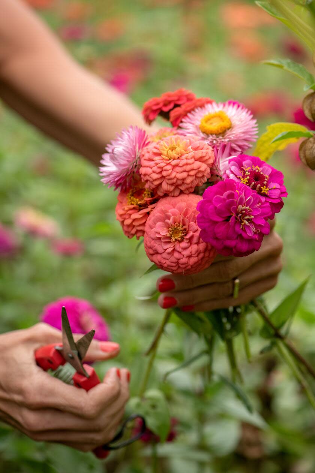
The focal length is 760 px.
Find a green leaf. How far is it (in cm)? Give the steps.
Pixel: (285, 310)
Edge pixels: (263, 338), (309, 277)
Span in pixels = √((309 - 263)² + (338 - 277)²) = 76 px
Real span ≈ 7.6 cm
Depth = focal length × real span / span in pixels = 760 × 7.6 / 76 = 76.0 cm
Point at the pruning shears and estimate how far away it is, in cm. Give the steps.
Pixel: (78, 375)
Edge pixels: (62, 309), (124, 446)
Span in pixels = √((124 - 62)² + (446 - 309)²) = 150 px
Real span ≈ 13.9 cm
Depth = focal length × real span / span in pixels = 760 × 13.9 / 150 = 70.4 cm
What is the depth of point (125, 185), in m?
0.654
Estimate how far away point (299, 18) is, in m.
0.626
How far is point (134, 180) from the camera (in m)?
0.653
